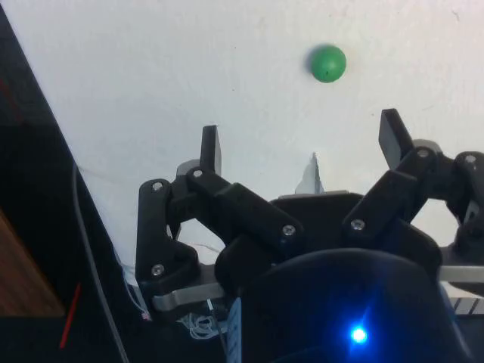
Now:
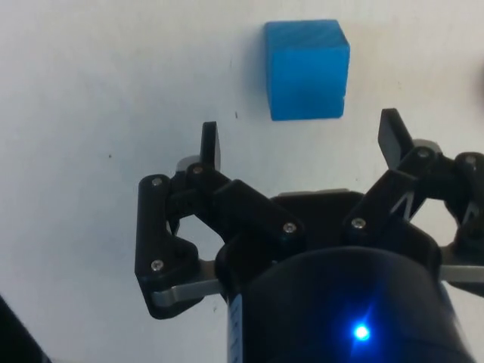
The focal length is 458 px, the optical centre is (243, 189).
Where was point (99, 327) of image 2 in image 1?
[121, 139]
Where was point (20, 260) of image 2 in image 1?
[66, 67]
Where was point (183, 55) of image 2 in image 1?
out of view
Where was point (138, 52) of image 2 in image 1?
out of view
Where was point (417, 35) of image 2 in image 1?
out of view
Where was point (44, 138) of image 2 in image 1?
out of view
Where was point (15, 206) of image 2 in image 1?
[69, 15]
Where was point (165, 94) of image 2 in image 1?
out of view
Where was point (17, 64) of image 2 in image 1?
out of view
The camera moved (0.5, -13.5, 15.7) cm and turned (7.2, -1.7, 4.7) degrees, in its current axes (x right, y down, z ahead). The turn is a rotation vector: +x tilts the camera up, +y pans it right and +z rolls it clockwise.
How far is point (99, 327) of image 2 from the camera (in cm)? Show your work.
Same point in image 1: (121, 139)
Lens distortion: small
With the camera's turn undone = (121, 139) rotated by (-7.2, 1.7, -4.7) degrees = (135, 206)
Parallax in y = 206 - 327 = -121 px
Pixels from centre = 206 - 189 = 17 px
Depth = (focal length * move down - pixels from centre * move ahead) / parallax = (458 * (-13.5) - 17 * 15.7) / (-121) = (-6183 - 266.9) / (-121) = -6449.9 / (-121) = 53.3 cm
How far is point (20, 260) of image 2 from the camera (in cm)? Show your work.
Same point in image 1: (66, 67)
Lens distortion: small
With the camera's turn undone = (66, 67) rotated by (-7.2, 1.7, -4.7) degrees = (79, 142)
Parallax in y = 142 - 260 = -118 px
Pixels from centre = 142 - 189 = -47 px
Depth = (focal length * move down - pixels from centre * move ahead) / parallax = (458 * (-13.5) - (-47) * 15.7) / (-118) = (-6183 - (-737.9)) / (-118) = -5445.1 / (-118) = 46.1 cm
